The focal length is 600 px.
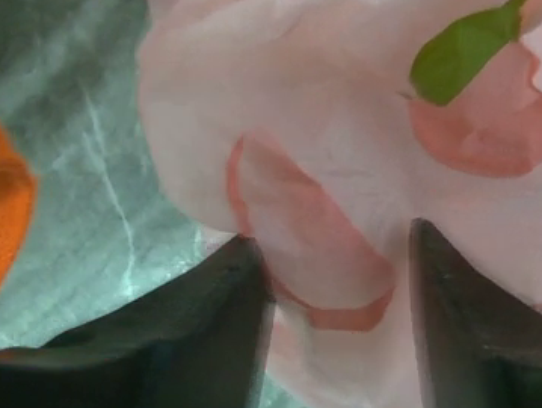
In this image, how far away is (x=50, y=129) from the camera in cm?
26.5

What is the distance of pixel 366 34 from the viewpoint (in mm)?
159

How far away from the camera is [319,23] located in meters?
0.156

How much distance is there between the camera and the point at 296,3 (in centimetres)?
15.4

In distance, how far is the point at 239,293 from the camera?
0.344 feet

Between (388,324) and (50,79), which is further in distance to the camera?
(50,79)

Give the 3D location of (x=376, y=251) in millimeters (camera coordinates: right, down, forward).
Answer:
(28, 13, 157)

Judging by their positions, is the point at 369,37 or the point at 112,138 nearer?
the point at 369,37

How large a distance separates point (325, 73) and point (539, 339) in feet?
0.334

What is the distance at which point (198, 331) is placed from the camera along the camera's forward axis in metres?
0.084

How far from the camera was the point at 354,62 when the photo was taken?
0.160m

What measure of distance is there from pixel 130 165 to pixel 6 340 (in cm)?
9.6

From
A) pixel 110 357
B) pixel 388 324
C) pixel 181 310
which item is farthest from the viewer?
pixel 388 324

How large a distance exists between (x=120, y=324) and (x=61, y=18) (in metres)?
0.200

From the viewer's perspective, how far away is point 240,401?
10.9cm

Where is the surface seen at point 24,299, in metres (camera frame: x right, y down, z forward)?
(-0.107, 0.042, 0.284)

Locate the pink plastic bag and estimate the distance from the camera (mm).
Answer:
(503, 105), 167 mm

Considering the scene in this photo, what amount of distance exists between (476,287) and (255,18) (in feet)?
0.304
